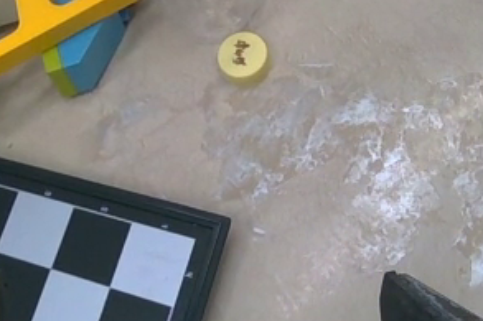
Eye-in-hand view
### If you kept only the pixel columns with index below width / 2, would the part of the checkerboard near <107, 269> still be visible?
yes

### Would you be wrong to say the checkerboard near <107, 269> is in neither the centre nor the right of the picture?
no

